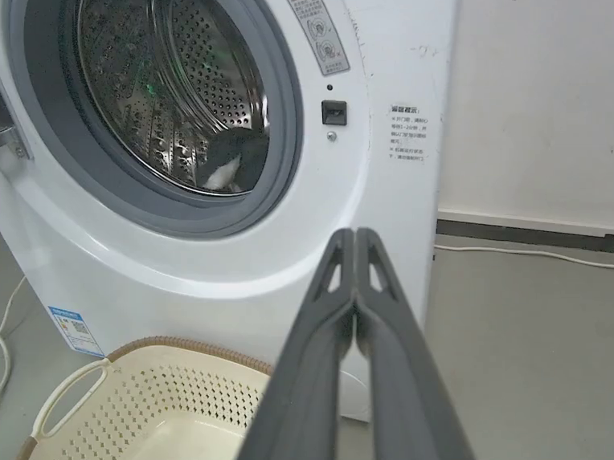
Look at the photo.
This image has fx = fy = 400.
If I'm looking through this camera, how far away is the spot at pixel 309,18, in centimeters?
33.8
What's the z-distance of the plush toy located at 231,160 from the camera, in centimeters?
61.5
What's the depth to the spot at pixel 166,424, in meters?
0.619
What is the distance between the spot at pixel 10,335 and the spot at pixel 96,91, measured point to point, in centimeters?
58.3
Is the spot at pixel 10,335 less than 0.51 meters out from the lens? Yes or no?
no
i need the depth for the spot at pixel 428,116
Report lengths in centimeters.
32.2
